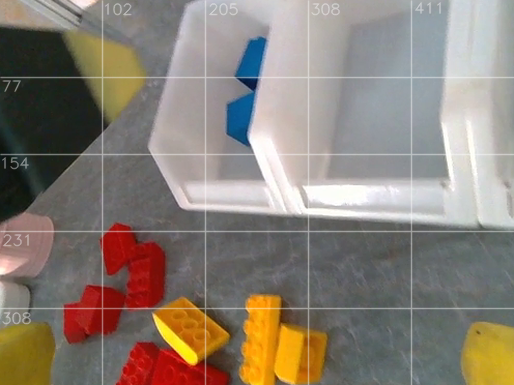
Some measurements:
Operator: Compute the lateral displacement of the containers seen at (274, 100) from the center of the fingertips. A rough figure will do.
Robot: 1cm right
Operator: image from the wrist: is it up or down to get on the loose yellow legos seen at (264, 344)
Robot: Down
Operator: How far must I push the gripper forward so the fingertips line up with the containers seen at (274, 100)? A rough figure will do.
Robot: ~19cm
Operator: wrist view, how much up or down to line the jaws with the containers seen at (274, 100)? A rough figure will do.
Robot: 1cm up
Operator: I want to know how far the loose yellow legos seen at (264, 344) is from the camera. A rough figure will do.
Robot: ~28cm
